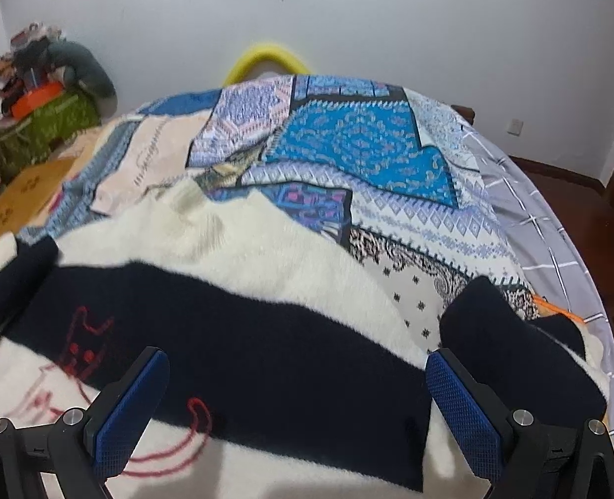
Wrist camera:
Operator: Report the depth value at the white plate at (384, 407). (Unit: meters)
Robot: white plate not found
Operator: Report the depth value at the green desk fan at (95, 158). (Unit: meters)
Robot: green desk fan not found
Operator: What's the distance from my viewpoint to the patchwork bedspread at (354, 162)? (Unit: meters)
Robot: 0.395 meters
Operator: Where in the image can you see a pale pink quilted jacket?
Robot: pale pink quilted jacket not found
